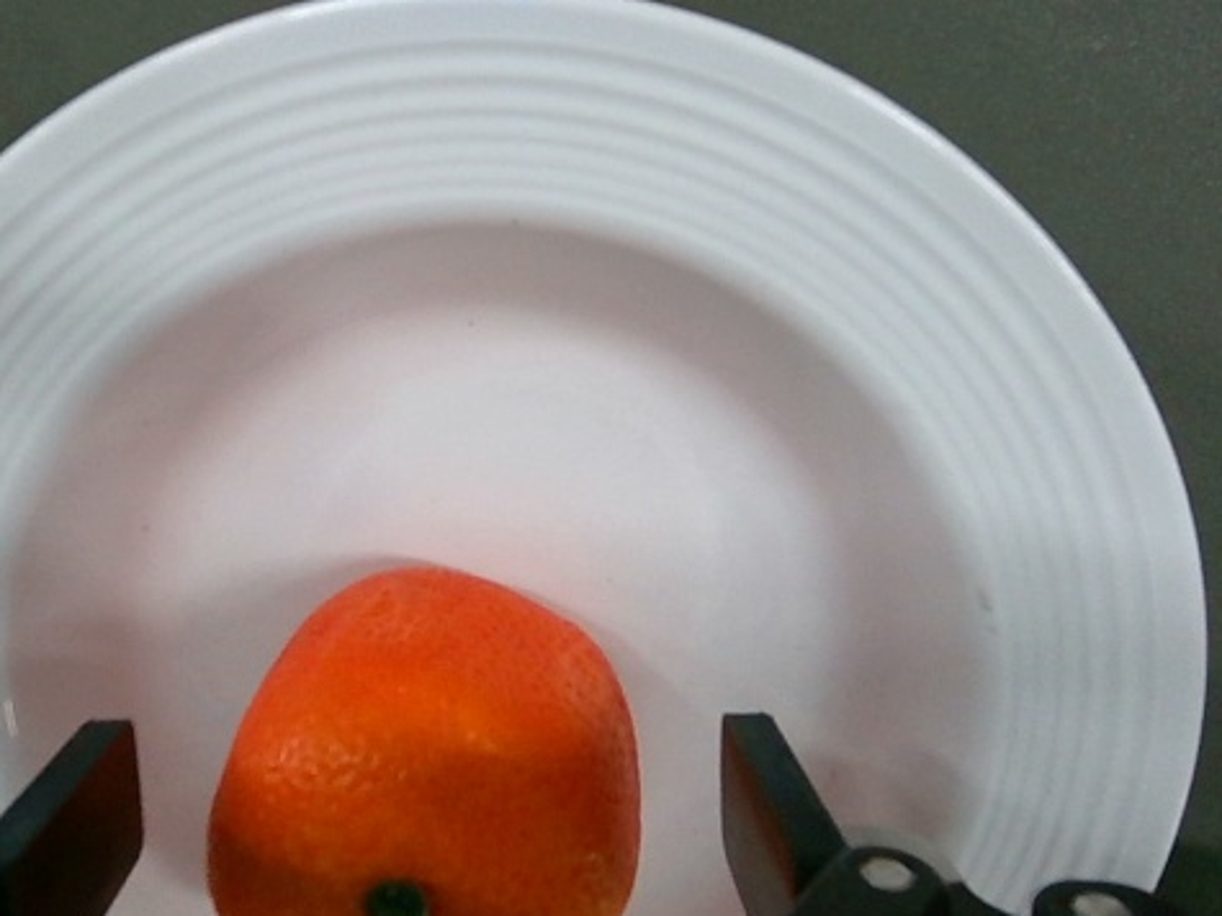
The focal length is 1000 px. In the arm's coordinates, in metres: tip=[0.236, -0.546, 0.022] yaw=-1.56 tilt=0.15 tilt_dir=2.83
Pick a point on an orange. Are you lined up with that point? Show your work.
Orange: at (425, 783)
Where the gripper would land: (433, 781)
Offset right in the image ≈ 0.003 m
Offset up in the image ≈ 0.020 m
Image right, in the arm's axes = (cos(yaw), sin(yaw)) = (cos(-1.56), sin(-1.56)) = (0.011, -1.000)
Image up, in the arm's axes = (-sin(yaw), cos(yaw)) = (1.000, 0.011)
Move = offset right * image right + offset up * image up = 0.003 * (0.011, -1.000) + 0.020 * (1.000, 0.011) = (0.020, -0.003) m
New position = tip + move = (0.236, -0.546) + (0.020, -0.003) = (0.256, -0.549) m
Distance to move = sqrt(0.020^2 + (-0.003)^2) = 0.02022 m
Lined up (within 0.02 m)? 0.02022 >= 0.02, so no
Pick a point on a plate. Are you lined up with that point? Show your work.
Plate: at (490, 163)
Where the gripper would land: (433, 781)
Offset right in the image ≈ 0.011 m
Offset up in the image ≈ 0.099 m
Image right, in the arm's axes = (cos(yaw), sin(yaw)) = (cos(-1.56), sin(-1.56)) = (0.011, -1.000)
Image up, in the arm's axes = (-sin(yaw), cos(yaw)) = (1.000, 0.011)
Move = offset right * image right + offset up * image up = 0.011 * (0.011, -1.000) + 0.099 * (1.000, 0.011) = (0.099, -0.010) m
New position = tip + move = (0.236, -0.546) + (0.099, -0.010) = (0.335, -0.556) m
Distance to move = sqrt(0.099^2 + (-0.010)^2) = 0.100 m
Lined up (within 0.02 m)? 0.100 >= 0.02, so no
